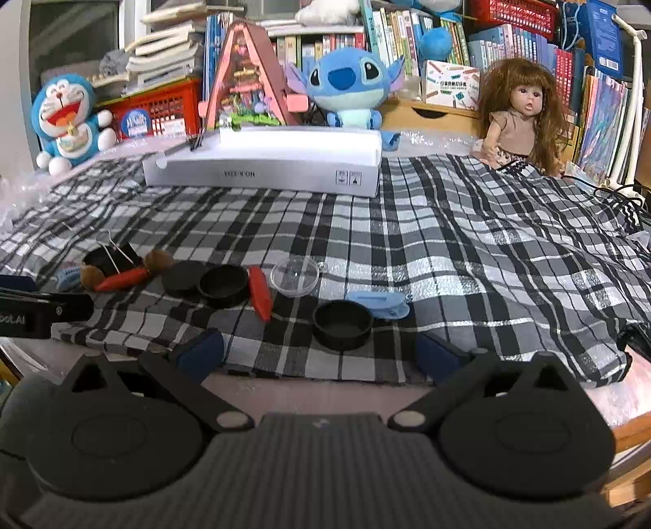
Input: Please report the distance between the lens and the spot at x=573, y=318. Round it.
Output: Around 16 cm.
Input: Which would the camera see as farther away: the spot at x=82, y=114 or the spot at x=156, y=294?
Output: The more distant is the spot at x=82, y=114.
Input: Camera distance of the spot at x=138, y=332? Round it.
Output: It's about 16 cm away.
Input: Distance of the spot at x=379, y=300 from the lens? Round it.
Output: 18 cm, roughly.
Input: Which one is more distant from the lens: the spot at x=121, y=69 or the spot at x=196, y=491?
Output: That's the spot at x=121, y=69.
Input: The spot at x=379, y=300 is how far from the spot at x=196, y=491? Round it.
Output: roughly 15 cm
